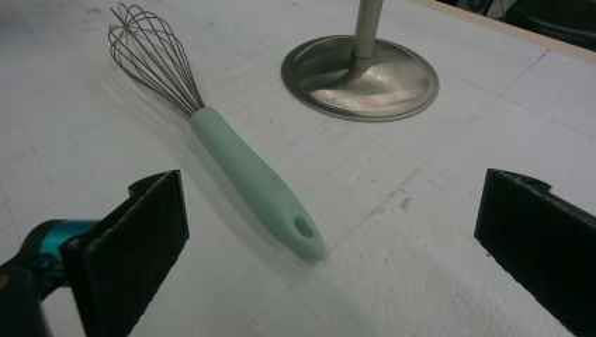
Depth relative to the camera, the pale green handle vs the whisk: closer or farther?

closer

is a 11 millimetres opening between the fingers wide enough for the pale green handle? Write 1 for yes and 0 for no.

0

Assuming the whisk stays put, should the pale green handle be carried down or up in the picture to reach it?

up

